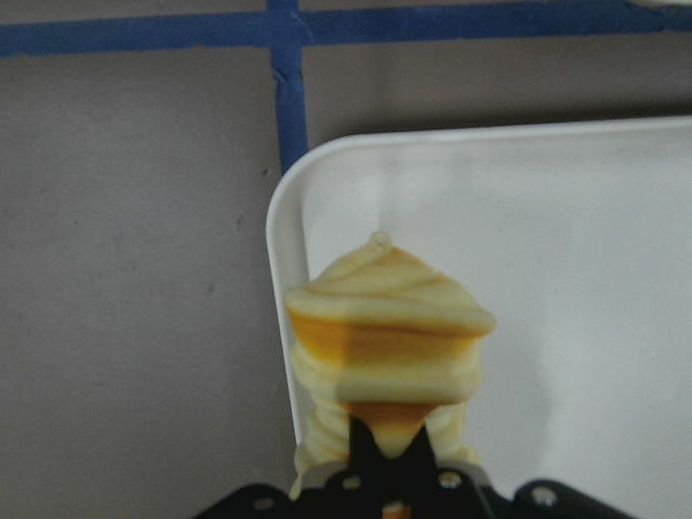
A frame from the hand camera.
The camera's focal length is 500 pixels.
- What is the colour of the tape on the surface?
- Blue.
- what's the real distance the tray at (x=561, y=270) to the point at (x=384, y=323)
- 8.6 centimeters
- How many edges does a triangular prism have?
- Nine edges.
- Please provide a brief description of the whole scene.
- A dark gripper is positioned at a soft-looking, ridged object in cream and golden orange. The object is at the edge of a shallow white tray with rounded corners. The tray rests on a grey surface marked with strips of blue tape.
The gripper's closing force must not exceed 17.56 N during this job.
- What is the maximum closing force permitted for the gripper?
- The maximum permitted closing force is 17.56 N.
- Depth of the tray at (x=561, y=270) minus depth of the point at (x=384, y=323)?
- 5.2 centimeters
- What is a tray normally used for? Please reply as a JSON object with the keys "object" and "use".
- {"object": "tray", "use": "holding or carrying items"}
- Less than 40 centimeters from the camera: is that where the surface at (x=234, y=18) is? (yes/no)
- Yes
